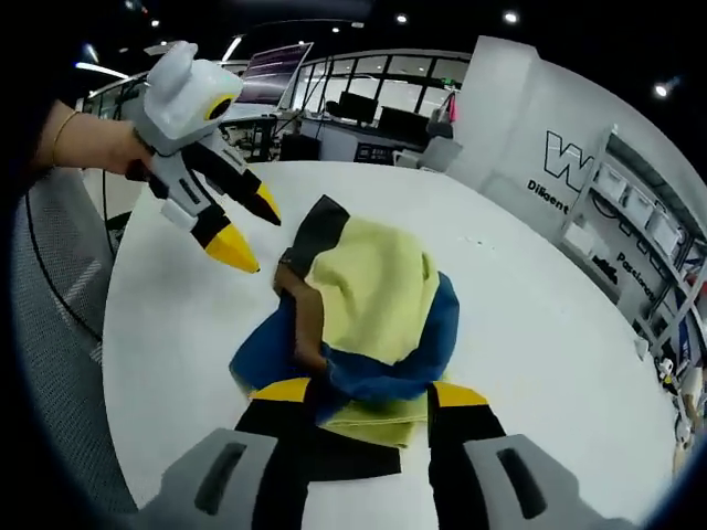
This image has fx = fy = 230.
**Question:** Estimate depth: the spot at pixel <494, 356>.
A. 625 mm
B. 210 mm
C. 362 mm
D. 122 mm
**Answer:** B.

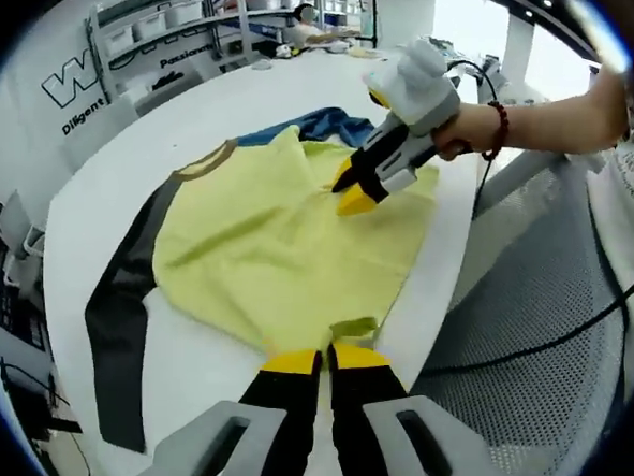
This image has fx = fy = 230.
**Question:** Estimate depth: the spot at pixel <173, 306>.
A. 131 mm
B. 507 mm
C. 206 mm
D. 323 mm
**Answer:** C.

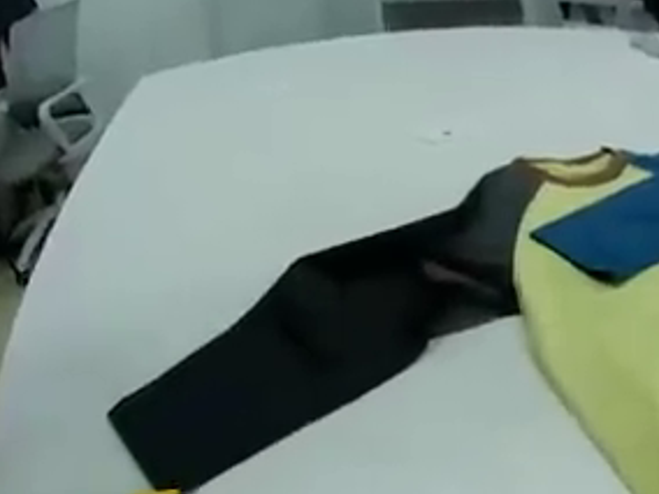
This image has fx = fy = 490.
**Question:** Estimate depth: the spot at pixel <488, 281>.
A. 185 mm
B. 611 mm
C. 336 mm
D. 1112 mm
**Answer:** C.

